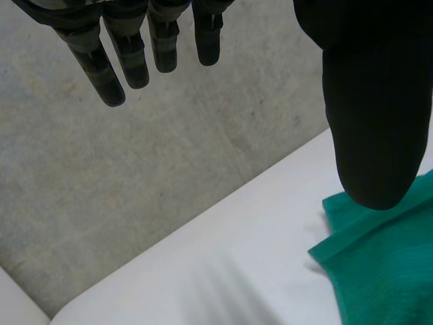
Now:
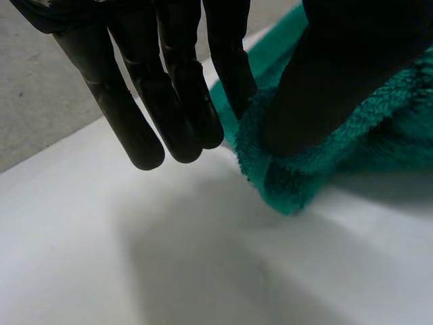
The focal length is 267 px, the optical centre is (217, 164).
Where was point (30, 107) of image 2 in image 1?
[166, 202]
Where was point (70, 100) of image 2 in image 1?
[191, 195]
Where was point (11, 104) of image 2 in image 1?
[155, 201]
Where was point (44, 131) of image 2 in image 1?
[174, 218]
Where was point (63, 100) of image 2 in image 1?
[187, 195]
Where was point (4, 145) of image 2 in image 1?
[148, 230]
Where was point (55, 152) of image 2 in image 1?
[184, 240]
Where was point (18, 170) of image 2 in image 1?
[159, 253]
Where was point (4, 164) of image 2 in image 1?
[147, 244]
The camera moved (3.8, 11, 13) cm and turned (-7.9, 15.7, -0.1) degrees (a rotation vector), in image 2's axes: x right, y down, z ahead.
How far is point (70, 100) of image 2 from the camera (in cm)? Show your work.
Match in image 1: (191, 195)
Lens distortion: small
Corrected for the turn = (191, 195) rotated by (7.9, -15.7, 0.1) degrees = (113, 159)
Disparity in y = 159 - 100 = 59 px
Pixels from centre = 159 - 164 = -5 px
Depth = (focal length * move down - pixels from centre * move ahead) / disparity = (267 * 11 - (-5) * 13) / 59 = (2937 - (-65)) / 59 = 3002 / 59 = 50.9 cm
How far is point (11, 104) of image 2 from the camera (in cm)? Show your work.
Match in image 1: (155, 201)
Lens distortion: small
Corrected for the turn = (155, 201) rotated by (7.9, -15.7, 0.1) degrees = (71, 166)
Disparity in y = 166 - 104 = 62 px
Pixels from centre = 166 - 164 = 2 px
Depth = (focal length * move down - pixels from centre * move ahead) / disparity = (267 * 11 - 2 * 13) / 62 = (2937 - 26) / 62 = 2911 / 62 = 47.0 cm
